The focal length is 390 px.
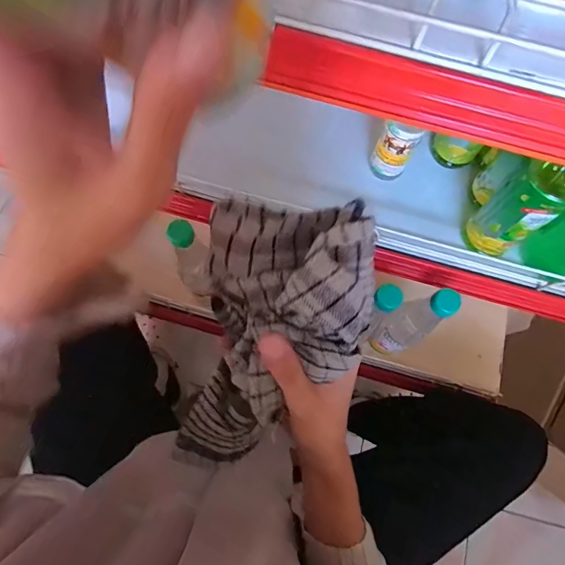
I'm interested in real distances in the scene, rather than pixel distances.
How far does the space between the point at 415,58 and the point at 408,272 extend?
296 millimetres

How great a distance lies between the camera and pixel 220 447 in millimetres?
256

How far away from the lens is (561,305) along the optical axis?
46.3cm

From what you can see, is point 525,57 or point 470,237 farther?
point 470,237

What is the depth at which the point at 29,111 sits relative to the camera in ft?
0.376

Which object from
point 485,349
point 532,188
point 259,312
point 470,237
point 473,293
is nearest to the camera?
point 259,312

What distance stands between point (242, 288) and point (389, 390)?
0.751 m

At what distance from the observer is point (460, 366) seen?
0.680 metres

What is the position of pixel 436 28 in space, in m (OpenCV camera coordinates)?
(0.086, -0.141, 0.217)

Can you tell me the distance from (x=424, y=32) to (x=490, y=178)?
271 mm

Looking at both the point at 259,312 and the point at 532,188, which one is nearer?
the point at 259,312

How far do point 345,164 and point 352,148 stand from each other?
0.065 feet

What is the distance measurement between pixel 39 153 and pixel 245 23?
0.253 ft

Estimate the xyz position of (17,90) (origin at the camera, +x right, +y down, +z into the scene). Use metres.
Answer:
(-0.074, -0.054, 0.109)

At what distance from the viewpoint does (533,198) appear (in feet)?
1.166

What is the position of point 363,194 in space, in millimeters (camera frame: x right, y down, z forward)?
(102, -110, 490)

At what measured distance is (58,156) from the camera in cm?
12.6

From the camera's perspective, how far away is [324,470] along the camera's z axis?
10.88 inches

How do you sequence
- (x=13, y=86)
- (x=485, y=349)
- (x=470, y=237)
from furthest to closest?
(x=485, y=349)
(x=470, y=237)
(x=13, y=86)

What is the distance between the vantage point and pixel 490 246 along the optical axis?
43.0 cm

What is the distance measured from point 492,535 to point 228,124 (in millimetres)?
1250

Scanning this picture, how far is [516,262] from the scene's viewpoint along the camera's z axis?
455 mm

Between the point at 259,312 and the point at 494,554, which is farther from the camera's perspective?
the point at 494,554
